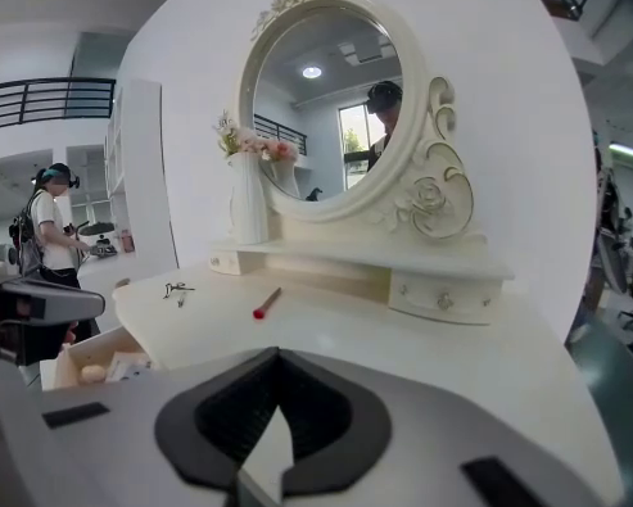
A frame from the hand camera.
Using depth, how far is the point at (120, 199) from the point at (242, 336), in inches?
about 66 inches
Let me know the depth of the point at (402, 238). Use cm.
about 39 centimetres
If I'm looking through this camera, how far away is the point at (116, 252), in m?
about 1.03 metres
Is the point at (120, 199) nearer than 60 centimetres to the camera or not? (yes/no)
no
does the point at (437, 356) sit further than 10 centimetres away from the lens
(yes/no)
yes
